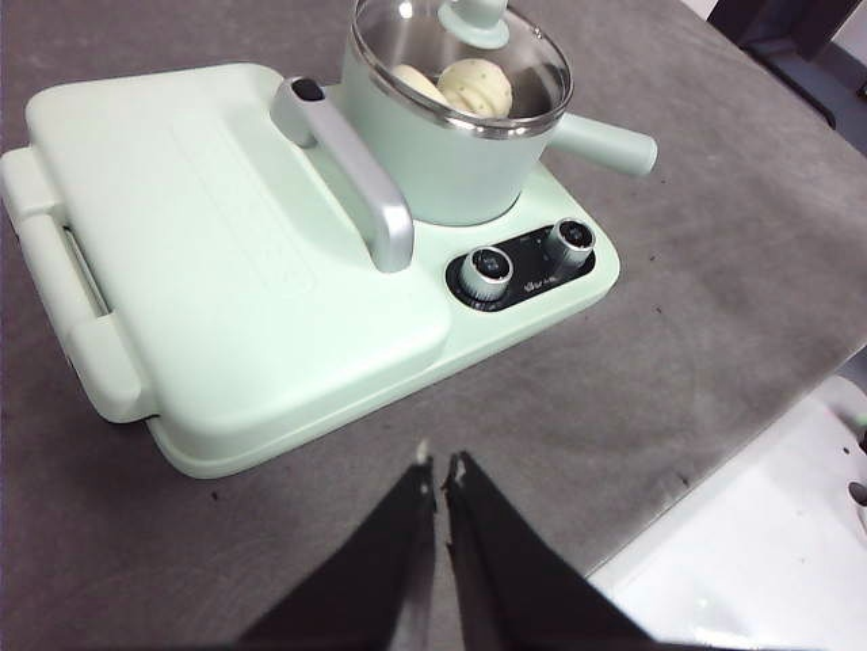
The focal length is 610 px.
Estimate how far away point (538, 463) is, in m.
0.419
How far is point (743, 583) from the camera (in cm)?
40.9
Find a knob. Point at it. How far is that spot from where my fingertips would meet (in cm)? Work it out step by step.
Where the fingertips would meet: at (448, 474), depth ≈ 12.3 cm
Knob: at (485, 270), depth ≈ 40.8 cm
Forward = object depth − fingertip depth = 40.8 − 12.3 = 28.5 cm
Right of the fingertips ≈ 2.7 cm
Down from the fingertips ≈ -6.7 cm
Straight-line distance = √(forward² + right² + down²) = √(28.5² + 2.7² + (-6.7)²) = 29.4 cm
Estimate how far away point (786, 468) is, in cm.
47.8
